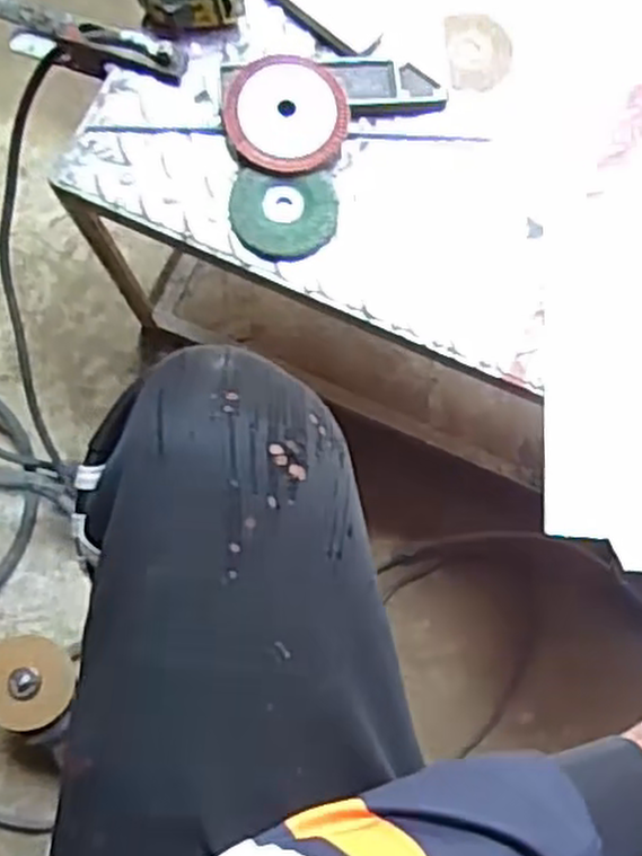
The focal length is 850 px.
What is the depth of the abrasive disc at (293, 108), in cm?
67.4
